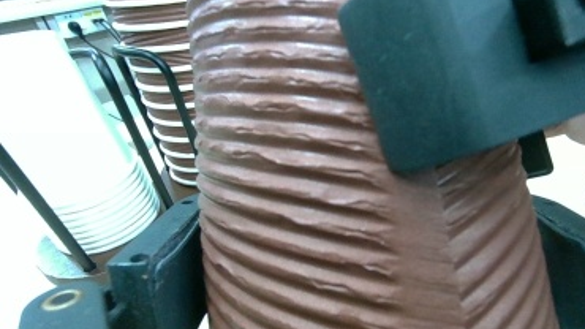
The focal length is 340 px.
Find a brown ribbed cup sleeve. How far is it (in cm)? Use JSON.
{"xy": [375, 274], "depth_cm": 5.1}
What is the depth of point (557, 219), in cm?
7.4
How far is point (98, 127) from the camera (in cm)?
21.8
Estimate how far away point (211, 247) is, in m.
0.067
